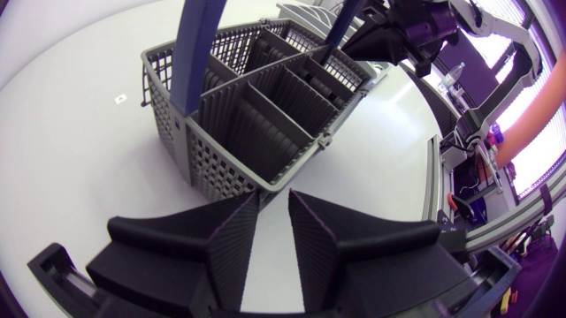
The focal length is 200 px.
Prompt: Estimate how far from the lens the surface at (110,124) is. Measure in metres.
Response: The surface at (110,124) sits about 0.198m away.

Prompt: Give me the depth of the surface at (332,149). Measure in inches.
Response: The surface at (332,149) sits about 11.8in away.

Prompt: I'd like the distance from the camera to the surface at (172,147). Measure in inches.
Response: Depth: 7.1in.

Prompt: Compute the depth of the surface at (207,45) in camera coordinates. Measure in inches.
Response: The camera is 3.5in from the surface at (207,45).

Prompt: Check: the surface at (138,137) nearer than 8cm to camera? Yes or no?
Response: No.

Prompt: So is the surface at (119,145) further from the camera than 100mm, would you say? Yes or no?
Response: Yes.

